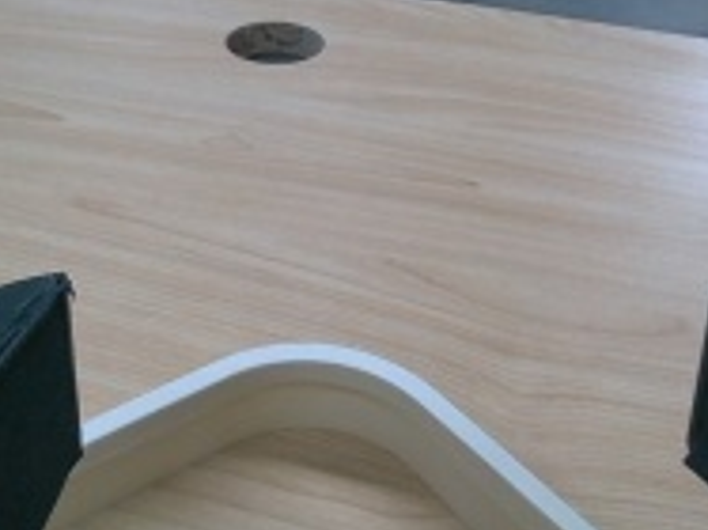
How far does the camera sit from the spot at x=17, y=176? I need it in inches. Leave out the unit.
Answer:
12.1
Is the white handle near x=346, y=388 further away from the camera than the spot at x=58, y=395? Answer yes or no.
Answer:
yes
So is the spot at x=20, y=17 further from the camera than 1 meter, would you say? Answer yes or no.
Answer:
no
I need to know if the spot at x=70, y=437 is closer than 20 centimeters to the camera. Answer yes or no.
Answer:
yes
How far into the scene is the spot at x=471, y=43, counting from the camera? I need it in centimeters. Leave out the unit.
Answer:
42.2
